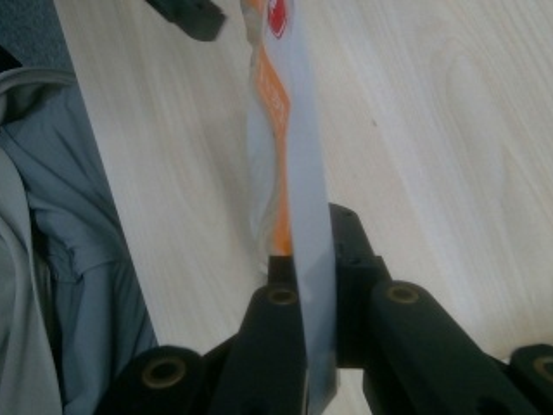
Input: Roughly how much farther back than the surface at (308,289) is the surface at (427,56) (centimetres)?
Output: 17.6
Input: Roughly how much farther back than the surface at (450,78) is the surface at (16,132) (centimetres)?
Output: 12.0
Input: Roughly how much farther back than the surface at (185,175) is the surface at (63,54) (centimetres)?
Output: 75.0
